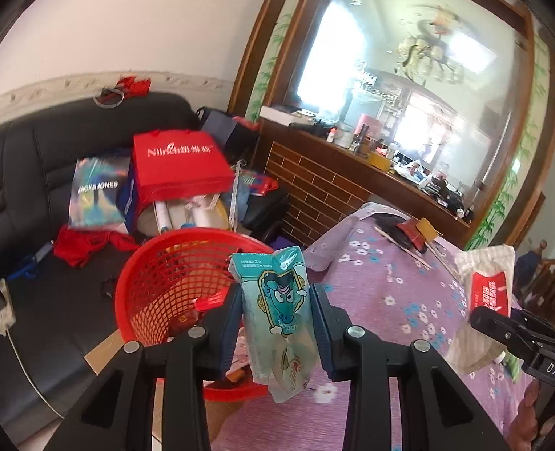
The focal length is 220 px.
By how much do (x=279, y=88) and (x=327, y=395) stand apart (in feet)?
4.27

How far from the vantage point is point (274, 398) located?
0.306 ft

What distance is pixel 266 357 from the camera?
0.10m

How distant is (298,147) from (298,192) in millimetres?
227

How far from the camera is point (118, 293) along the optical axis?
0.518 ft

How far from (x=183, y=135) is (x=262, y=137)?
0.48m

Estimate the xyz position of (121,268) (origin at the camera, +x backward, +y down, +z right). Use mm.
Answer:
(-561, 130, -485)

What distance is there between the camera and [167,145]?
0.74 meters

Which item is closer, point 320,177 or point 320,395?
point 320,395

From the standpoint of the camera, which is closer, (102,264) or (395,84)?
(102,264)

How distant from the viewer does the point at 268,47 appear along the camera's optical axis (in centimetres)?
106.4

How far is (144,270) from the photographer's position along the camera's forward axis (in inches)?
8.33

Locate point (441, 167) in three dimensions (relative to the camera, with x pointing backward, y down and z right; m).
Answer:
(-0.905, -0.309, 0.851)

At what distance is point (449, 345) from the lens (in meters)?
0.27

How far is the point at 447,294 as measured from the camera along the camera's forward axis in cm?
39.9

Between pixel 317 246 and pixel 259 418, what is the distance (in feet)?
1.76

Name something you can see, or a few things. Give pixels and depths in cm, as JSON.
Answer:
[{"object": "red paper bag", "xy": [180, 168], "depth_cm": 70.5}, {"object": "teal snack pouch", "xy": [278, 317], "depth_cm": 10.6}]

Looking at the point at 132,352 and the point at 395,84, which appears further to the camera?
the point at 395,84
